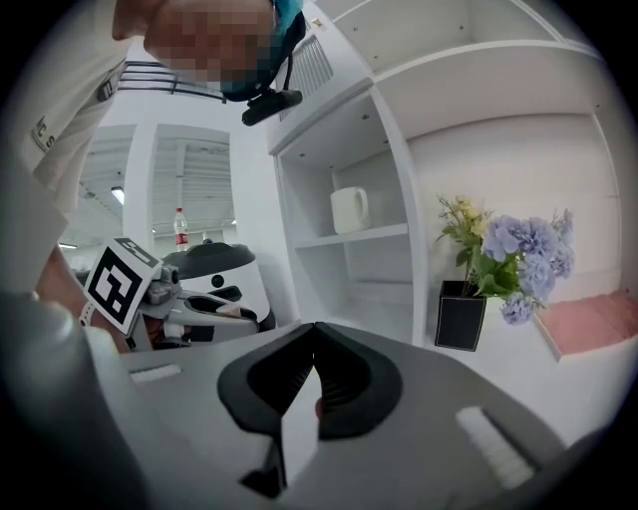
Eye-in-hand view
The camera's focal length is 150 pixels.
Between the surface at column 207, row 247 and the surface at column 198, row 138, what's closest to the camera?

The surface at column 207, row 247 is closer.

Now find how far the surface at column 304, row 268 is from the surface at column 198, row 138. Roughly is fine.

They're about 1919 mm apart.

I'd like to know which is nearer the camera: the surface at column 295, row 117 or the surface at column 339, row 145.

The surface at column 295, row 117 sits closer.

hey which is further back, the surface at column 265, row 210 or the surface at column 314, row 119

The surface at column 265, row 210 is the farther one.

